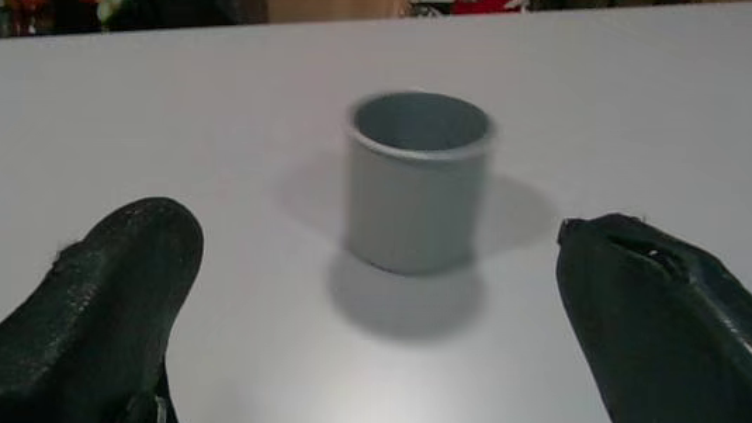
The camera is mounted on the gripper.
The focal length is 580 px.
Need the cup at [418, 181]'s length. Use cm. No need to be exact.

I make the cup at [418, 181] about 10cm.

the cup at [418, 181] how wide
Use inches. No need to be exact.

3in

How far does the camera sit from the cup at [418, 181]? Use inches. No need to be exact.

The cup at [418, 181] sits about 11in away.

